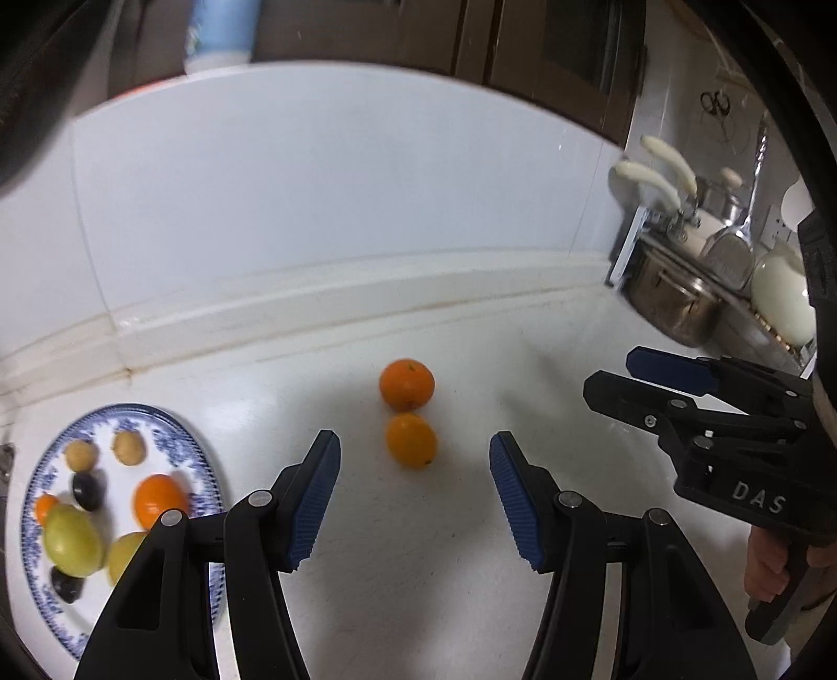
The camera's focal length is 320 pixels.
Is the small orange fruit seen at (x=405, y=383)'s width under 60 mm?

yes

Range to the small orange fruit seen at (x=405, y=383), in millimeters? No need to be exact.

231 mm

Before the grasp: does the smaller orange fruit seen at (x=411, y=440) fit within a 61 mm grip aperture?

yes

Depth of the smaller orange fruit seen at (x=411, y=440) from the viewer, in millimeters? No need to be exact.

198 mm

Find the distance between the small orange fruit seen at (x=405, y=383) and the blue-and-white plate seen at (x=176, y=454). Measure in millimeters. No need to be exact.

178 mm

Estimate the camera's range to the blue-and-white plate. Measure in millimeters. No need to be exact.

171 mm

